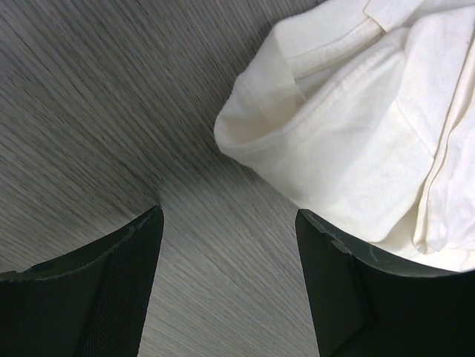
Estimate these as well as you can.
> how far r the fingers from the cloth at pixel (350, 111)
78 mm away.
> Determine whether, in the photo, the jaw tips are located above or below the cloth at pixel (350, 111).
In the photo, the jaw tips are below the cloth at pixel (350, 111).
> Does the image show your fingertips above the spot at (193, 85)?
No.
